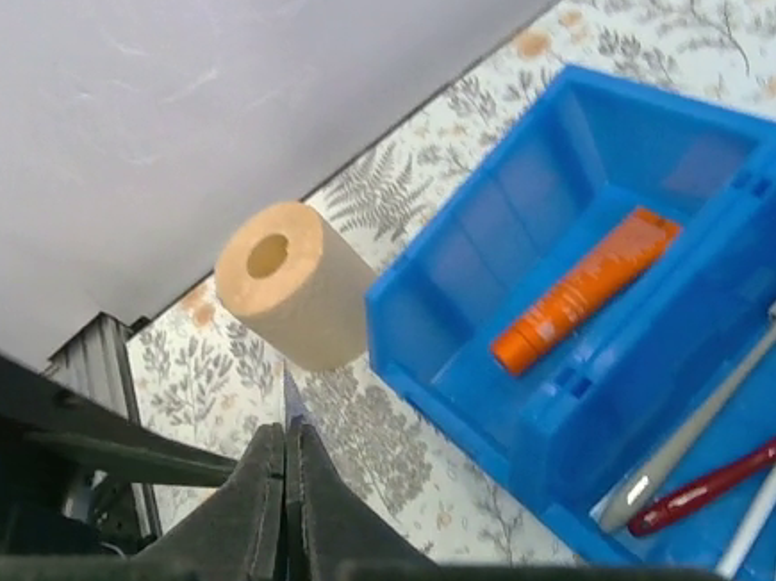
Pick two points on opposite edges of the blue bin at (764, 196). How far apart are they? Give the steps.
True size ≈ 24.3 cm
Edge pixels: (514, 493), (699, 103)
Size in the image = √((699 - 514)² + (493 - 103)²) = 432 px
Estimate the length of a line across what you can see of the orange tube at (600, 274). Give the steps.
True size ≈ 15.3 cm
Edge pixels: (501, 364), (664, 217)
Size in the image = √((664 - 501)² + (364 - 217)²) = 219 px
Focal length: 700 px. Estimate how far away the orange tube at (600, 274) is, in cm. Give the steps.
Depth = focal length · true size / size in the image = 700 · 15.3 / 219 = 48.9 cm
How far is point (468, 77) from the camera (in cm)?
66.8
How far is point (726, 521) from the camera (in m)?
0.388
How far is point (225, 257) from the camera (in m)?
0.579
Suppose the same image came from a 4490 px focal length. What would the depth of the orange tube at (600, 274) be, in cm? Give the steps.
Depth = focal length · true size / size in the image = 4490 · 15.3 / 219 = 313.7 cm
